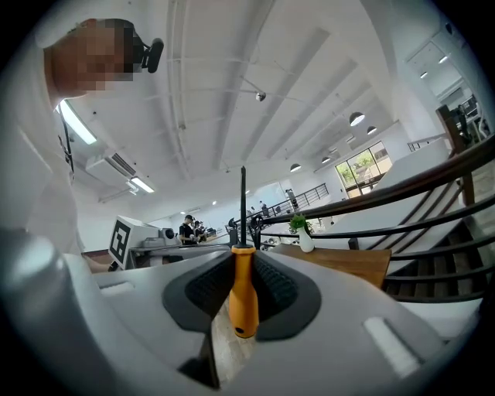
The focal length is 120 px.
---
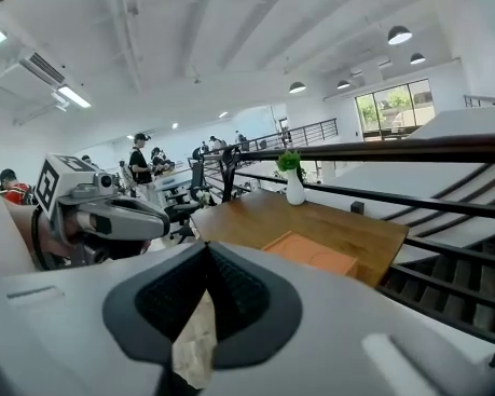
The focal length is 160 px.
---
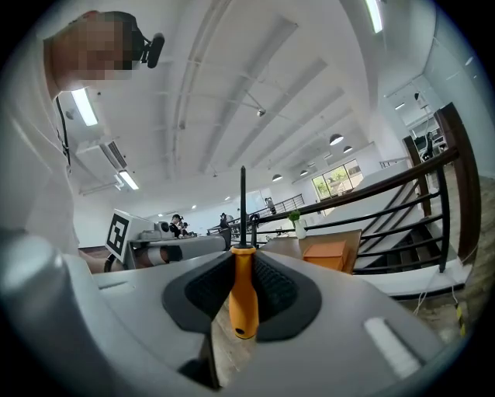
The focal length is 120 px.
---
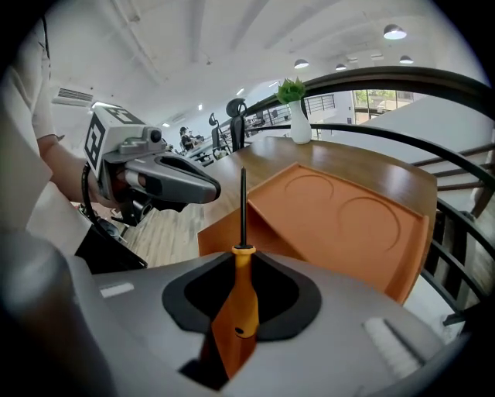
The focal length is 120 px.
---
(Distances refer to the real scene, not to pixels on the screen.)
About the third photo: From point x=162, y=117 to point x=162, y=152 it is 1.43 metres.
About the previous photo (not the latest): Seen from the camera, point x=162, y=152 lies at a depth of 3.19 metres.
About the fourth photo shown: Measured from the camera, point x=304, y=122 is 0.47 metres away.
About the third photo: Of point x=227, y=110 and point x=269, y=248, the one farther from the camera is point x=227, y=110.
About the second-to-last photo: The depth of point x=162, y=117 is 2.07 metres.
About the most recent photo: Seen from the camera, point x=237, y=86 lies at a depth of 3.97 metres.
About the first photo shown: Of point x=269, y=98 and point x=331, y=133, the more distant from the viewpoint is point x=331, y=133.
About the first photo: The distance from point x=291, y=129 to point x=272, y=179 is 2.82 metres.
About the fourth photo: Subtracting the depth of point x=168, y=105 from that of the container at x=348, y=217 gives -3.43 metres.
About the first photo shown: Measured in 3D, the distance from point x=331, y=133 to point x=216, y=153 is 6.56 metres.
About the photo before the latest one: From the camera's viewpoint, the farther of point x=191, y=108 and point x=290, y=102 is point x=290, y=102.
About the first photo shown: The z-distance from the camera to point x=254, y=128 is 4.17 metres.
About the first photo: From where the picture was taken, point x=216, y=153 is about 4.75 metres away.
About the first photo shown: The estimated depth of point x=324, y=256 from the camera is 0.65 metres.
